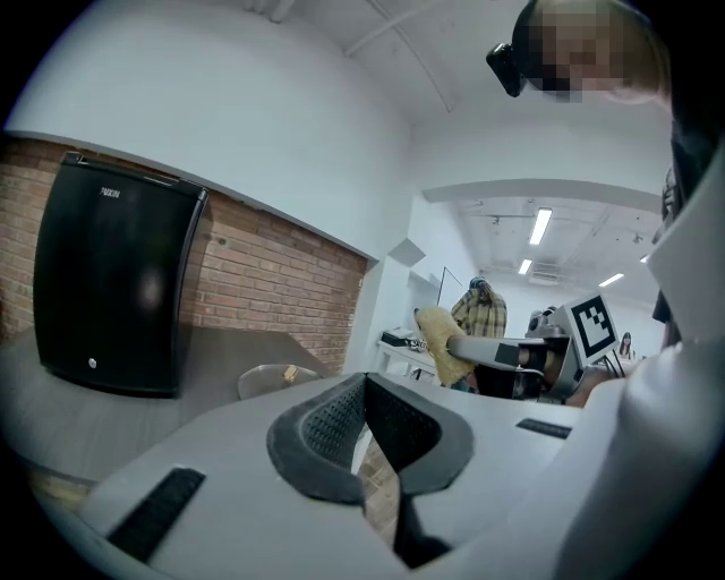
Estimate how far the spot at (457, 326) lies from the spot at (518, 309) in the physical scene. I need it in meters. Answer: About 5.73 metres apart.
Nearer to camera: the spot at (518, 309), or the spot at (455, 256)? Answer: The nearer one is the spot at (455, 256).
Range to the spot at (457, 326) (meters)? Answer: 0.19 metres or so.
